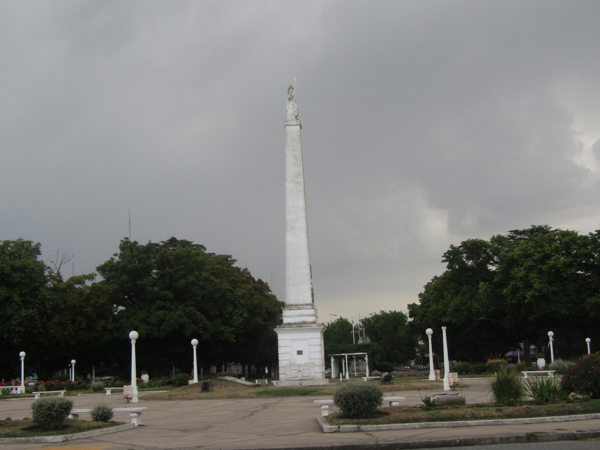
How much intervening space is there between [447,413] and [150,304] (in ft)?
128

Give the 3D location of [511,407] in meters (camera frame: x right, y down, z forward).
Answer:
(5.02, 4.33, 14.83)

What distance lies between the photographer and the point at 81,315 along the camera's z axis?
4671 cm

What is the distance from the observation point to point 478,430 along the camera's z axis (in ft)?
42.3

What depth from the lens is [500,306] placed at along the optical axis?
51921 mm

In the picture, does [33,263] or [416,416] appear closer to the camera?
[416,416]

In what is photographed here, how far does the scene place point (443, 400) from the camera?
16341mm

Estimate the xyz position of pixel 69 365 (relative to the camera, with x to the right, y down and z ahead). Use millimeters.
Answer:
(-19223, 11748, 51981)

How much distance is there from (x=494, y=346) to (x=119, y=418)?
41.8 meters

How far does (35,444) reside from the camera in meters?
13.4

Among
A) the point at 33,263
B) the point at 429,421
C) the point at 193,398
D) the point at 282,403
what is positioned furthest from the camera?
the point at 33,263

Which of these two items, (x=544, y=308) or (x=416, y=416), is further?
(x=544, y=308)

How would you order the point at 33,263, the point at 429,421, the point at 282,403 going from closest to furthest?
the point at 429,421 < the point at 282,403 < the point at 33,263

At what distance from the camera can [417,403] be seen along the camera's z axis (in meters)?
19.8

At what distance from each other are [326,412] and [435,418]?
3051mm

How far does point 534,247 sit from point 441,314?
1085 centimetres

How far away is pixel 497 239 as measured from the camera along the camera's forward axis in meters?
55.8

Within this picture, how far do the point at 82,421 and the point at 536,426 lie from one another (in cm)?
1089

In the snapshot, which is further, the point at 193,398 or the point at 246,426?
the point at 193,398

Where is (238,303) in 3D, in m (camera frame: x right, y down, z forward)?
(-5.46, 7.04, 55.65)

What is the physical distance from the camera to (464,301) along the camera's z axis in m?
53.5

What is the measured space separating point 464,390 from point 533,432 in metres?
14.4

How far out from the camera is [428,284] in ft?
217
